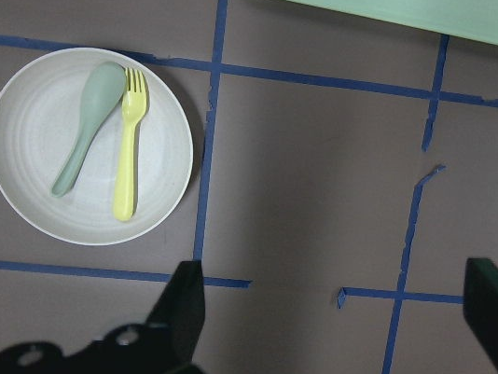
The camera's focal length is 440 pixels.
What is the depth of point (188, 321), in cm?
12.7
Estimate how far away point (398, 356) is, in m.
0.533
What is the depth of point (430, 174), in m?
0.496
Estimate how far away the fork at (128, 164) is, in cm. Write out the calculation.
True span ≈ 15.9 cm
Edge pixels: (124, 220), (137, 70)
Span in the image = √((137 − 124)² + (220 − 70)²) = 151 px
Distance from the camera = focal length × true span / span in the image = 440 × 15.9 / 151 = 46.3 cm
